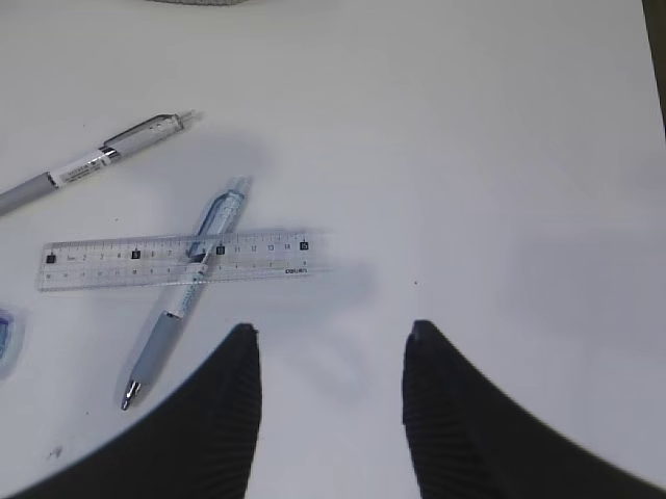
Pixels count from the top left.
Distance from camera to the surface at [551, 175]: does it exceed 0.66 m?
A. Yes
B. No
B
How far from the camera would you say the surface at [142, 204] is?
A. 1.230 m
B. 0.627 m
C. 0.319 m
C
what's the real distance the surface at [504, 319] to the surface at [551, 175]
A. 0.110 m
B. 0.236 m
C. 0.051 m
A
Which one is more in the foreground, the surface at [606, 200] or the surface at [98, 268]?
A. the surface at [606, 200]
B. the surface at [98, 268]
B
